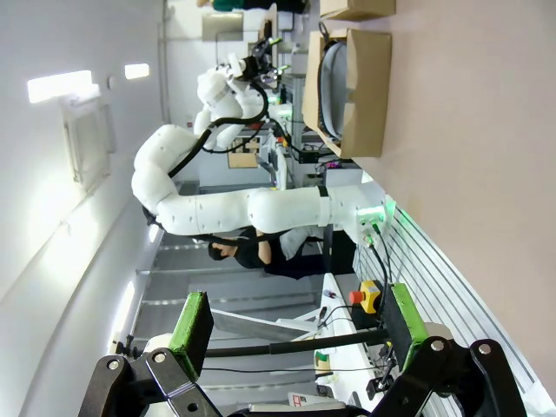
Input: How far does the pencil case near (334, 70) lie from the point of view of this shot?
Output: 0.590 meters
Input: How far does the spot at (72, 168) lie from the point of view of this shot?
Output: 2.212 meters
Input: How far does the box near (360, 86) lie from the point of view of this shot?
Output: 0.515 meters
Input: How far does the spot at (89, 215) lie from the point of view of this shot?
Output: 2.502 meters
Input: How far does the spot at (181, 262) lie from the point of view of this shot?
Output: 4.196 meters
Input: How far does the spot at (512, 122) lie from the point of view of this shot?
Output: 0.256 meters
